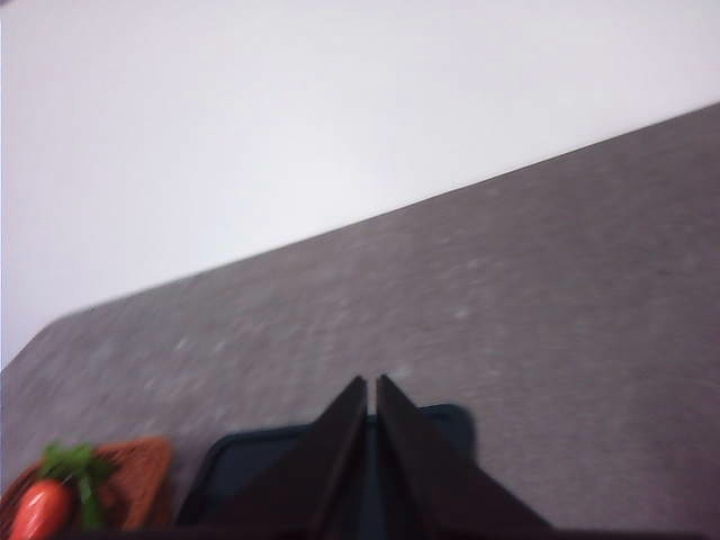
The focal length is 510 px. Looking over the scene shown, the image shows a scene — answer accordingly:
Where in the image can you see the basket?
(140, 473)

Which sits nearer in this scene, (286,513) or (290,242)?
(286,513)

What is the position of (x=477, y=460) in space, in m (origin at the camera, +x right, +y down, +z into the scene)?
(0.081, 0.145, 0.386)

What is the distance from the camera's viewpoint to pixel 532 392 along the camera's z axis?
41.3 cm

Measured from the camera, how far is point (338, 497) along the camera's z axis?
7.4 cm

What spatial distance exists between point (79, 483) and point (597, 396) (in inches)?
18.19

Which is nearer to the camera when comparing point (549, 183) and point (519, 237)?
point (519, 237)

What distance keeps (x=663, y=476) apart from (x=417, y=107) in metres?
0.50

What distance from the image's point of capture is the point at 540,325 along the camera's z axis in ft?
1.53

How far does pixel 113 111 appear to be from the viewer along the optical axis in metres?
0.72

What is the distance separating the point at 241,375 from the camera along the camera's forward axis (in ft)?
1.95

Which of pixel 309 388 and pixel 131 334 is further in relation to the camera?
pixel 131 334

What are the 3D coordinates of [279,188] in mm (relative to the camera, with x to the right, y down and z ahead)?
(-136, -121, 765)

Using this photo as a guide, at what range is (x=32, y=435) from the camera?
26.79 inches

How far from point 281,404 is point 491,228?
1.047 ft

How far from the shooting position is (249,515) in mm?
68

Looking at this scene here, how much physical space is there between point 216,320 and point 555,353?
47.6 cm

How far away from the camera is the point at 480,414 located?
1.367 ft
